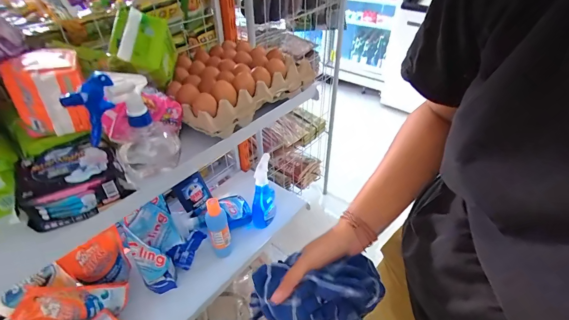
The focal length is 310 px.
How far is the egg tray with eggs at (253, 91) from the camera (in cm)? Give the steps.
Edges: (192, 128), (306, 58)
Real span ≈ 28.0 cm
Apparent span = sqrt((306 - 192)^2 + (128 - 58)^2) = 134 px
Distance from the camera = focal length * real span / apparent span = 310 * 28.0 / 134 = 64.8 cm
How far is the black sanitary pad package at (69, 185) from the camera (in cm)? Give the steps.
Edges: (18, 208), (120, 170)
Real span ≈ 15.2 cm
Apparent span = sqrt((120 - 18)^2 + (208 - 170)^2) = 109 px
Distance from the camera = focal length * real span / apparent span = 310 * 15.2 / 109 = 43.2 cm
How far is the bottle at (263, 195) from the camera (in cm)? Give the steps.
Edges: (263, 154), (263, 228)
Real span ≈ 20.5 cm
Apparent span = 228 - 154 = 74 px
Distance from the camera = focal length * real span / apparent span = 310 * 20.5 / 74 = 85.9 cm
